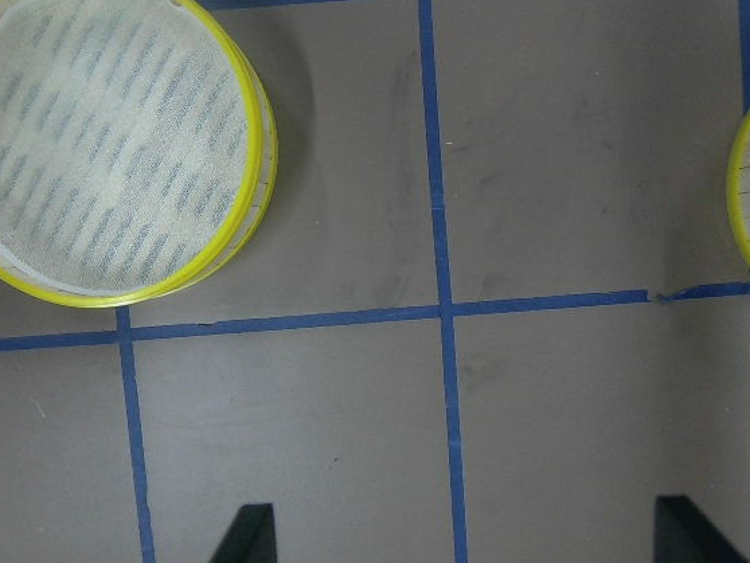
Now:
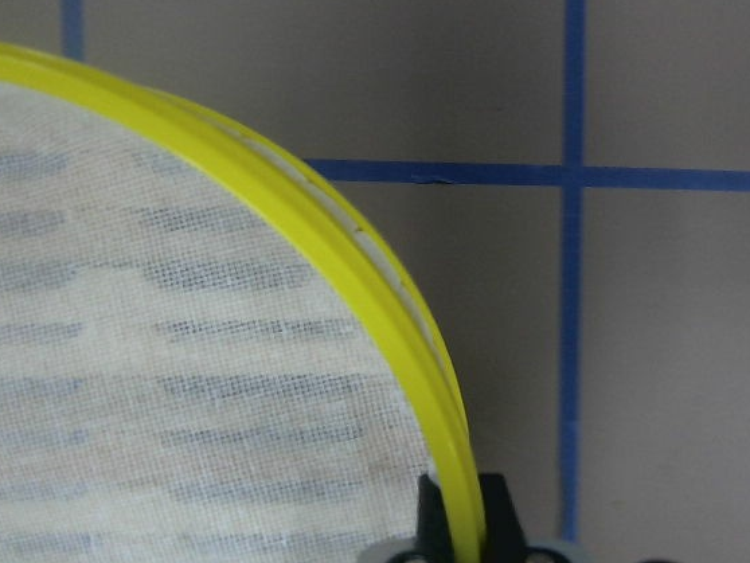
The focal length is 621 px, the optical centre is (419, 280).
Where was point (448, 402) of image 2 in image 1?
moved
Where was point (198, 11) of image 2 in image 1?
out of view
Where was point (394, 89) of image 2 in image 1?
out of view
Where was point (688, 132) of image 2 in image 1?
out of view
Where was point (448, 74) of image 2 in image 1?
out of view
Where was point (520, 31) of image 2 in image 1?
out of view
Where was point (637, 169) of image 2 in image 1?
out of view
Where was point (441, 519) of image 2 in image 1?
on the gripper
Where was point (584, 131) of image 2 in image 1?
out of view
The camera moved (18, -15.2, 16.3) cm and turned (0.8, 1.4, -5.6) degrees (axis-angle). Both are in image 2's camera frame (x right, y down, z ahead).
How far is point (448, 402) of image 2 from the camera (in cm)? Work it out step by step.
In image 1: it moved, so can't triangulate
Depth by eye ~ 12.3 cm
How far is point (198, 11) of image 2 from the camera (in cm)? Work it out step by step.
In image 1: out of view, so can't triangulate
Depth by eye ~ 29.1 cm
